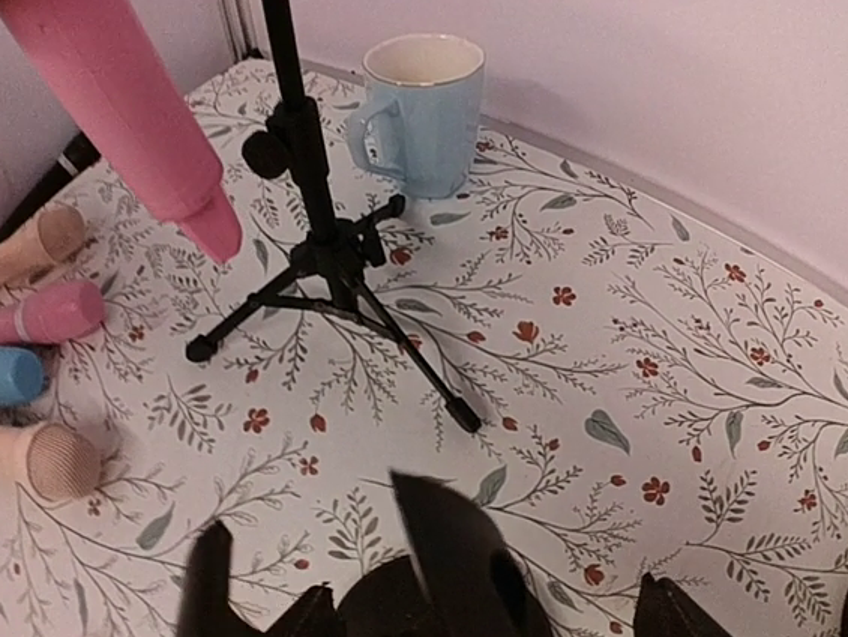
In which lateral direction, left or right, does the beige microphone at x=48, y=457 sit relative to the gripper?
left
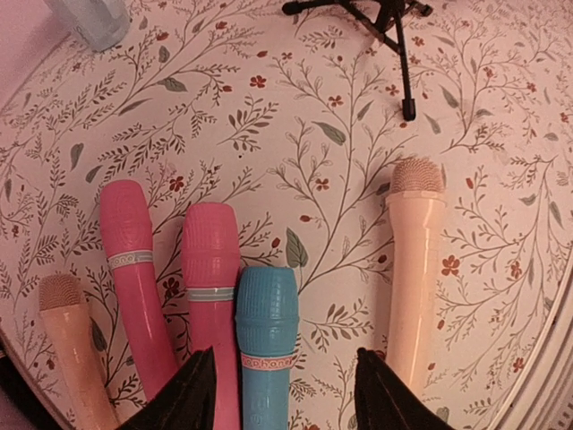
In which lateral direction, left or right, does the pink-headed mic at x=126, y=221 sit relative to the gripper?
left
